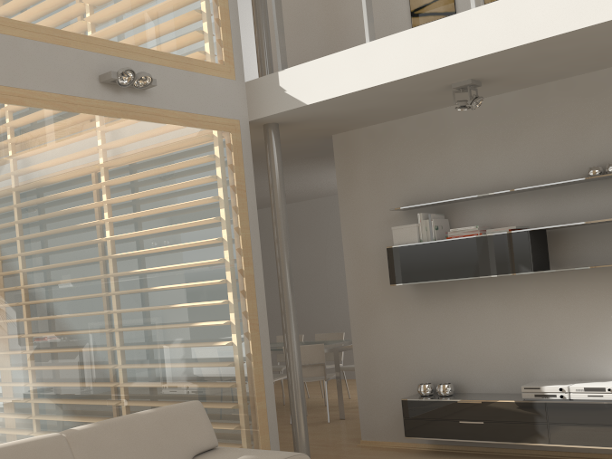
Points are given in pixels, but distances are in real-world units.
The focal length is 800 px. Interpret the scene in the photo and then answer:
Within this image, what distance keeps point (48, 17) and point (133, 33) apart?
636 millimetres

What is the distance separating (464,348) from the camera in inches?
244

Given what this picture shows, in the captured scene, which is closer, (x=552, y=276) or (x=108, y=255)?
(x=108, y=255)

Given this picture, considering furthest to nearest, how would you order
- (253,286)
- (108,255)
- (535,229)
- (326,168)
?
(326,168) → (253,286) → (535,229) → (108,255)

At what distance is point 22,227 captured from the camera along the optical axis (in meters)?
4.59

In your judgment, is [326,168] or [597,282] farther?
[326,168]

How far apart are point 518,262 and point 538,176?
2.24ft

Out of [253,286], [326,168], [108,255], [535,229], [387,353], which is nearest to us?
[108,255]

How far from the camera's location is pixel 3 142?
4566 mm

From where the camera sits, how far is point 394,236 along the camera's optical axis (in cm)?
629

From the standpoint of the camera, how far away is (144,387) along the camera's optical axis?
5.09 meters

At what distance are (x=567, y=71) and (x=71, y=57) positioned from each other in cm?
326

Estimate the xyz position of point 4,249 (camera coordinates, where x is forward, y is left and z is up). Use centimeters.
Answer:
(449, 167, -11)

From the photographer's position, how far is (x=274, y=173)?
626 centimetres

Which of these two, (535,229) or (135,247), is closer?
(135,247)

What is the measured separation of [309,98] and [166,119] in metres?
1.02

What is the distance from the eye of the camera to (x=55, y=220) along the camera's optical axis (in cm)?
476

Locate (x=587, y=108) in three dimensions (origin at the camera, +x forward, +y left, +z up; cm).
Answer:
(560, -196, 84)

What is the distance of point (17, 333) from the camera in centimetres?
448

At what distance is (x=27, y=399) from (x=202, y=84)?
2535 mm

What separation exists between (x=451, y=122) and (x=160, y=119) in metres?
2.26

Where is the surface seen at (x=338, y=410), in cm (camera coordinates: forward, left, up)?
(886, -36, -202)

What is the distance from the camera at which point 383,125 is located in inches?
263
